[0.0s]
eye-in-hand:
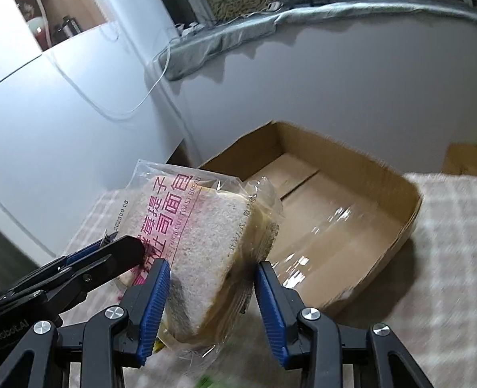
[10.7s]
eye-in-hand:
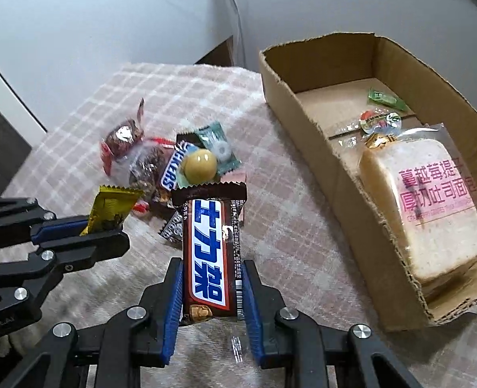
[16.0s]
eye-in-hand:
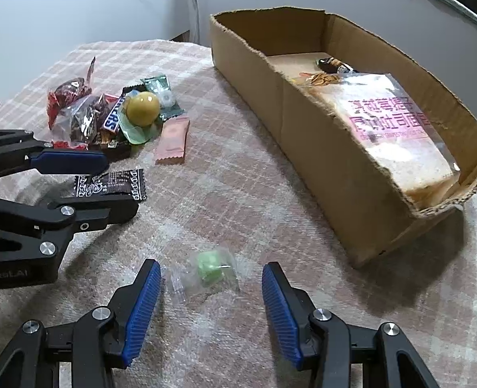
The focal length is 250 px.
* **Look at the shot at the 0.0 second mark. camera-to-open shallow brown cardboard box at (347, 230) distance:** 27 centimeters
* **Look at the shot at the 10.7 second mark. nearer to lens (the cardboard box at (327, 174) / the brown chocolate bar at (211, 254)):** The brown chocolate bar
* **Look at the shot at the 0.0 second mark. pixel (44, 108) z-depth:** 41 centimeters
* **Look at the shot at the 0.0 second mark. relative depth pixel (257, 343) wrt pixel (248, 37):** -37 centimeters
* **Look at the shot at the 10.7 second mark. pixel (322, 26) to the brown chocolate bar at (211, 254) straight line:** 67 centimeters
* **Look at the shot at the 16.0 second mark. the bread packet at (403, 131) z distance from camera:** 14 centimeters
